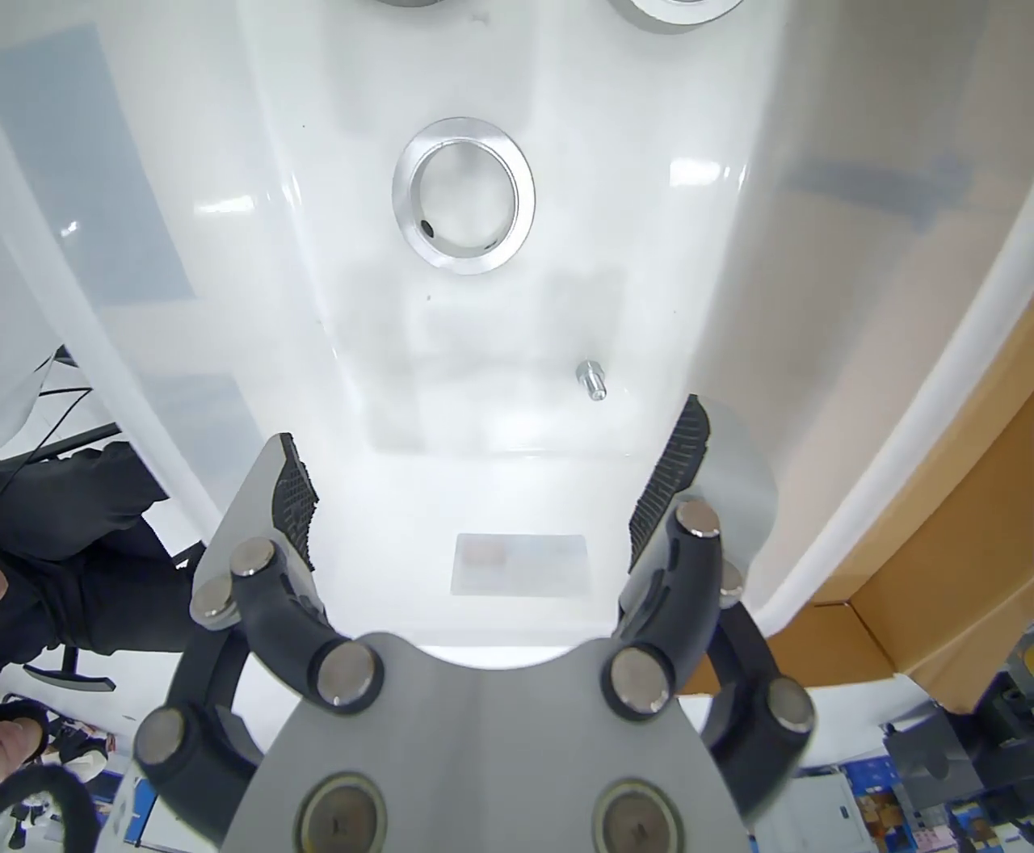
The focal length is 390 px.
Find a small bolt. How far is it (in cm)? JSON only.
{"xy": [593, 379], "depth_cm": 17.9}
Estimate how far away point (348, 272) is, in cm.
16.3
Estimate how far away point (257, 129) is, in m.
0.132
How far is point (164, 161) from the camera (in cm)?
9.7
